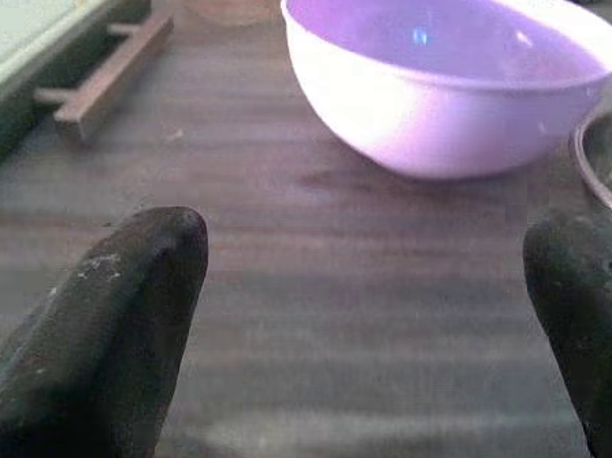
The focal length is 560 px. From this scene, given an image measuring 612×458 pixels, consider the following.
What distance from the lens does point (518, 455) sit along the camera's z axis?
14.3cm

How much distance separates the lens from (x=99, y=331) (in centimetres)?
6.3

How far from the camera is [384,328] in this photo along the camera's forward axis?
0.562ft

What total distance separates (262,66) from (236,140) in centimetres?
8.4

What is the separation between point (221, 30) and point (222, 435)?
0.926 feet

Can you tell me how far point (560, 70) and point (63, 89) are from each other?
0.765 feet

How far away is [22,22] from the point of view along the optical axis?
0.298m

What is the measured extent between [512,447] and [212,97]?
0.214m

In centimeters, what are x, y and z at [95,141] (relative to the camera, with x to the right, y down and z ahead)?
(-9.3, -3.9, 24.6)

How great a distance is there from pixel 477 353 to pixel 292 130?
14.0 cm

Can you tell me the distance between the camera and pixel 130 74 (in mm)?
278

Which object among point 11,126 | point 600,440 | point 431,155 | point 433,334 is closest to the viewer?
point 600,440

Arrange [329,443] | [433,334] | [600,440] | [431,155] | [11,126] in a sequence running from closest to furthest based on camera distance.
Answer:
1. [600,440]
2. [329,443]
3. [433,334]
4. [431,155]
5. [11,126]

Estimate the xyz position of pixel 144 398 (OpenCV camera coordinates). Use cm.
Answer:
(-2.1, 2.2, 7.3)

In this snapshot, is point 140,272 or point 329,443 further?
point 329,443

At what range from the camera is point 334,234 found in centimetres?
20.5

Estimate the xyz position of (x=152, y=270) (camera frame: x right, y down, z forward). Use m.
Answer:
(-0.021, 0.005, 0.076)

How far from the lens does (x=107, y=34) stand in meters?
0.317

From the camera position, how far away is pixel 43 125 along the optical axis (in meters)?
0.252

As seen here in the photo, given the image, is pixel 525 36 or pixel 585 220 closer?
pixel 585 220

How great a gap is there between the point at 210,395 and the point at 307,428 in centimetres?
2.8

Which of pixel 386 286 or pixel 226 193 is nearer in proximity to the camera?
pixel 386 286

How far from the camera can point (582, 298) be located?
7.4 cm
